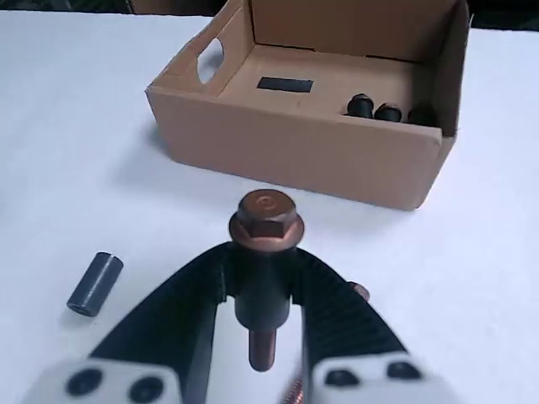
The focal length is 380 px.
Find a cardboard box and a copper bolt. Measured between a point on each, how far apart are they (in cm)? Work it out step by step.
Cardboard box: at (396, 50), depth ≈ 35.2 cm
Copper bolt: at (266, 223), depth ≈ 10.7 cm
Gap across the image ≈ 18.4 cm
Depth gap = 35.2 − 10.7 = 24.5 cm
Total distance = √(gap across the image² + depth gap²) = √(18.4² + 24.5²) = 30.6 cm
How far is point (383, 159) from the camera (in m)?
0.223
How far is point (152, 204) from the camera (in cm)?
27.0
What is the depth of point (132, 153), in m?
0.307
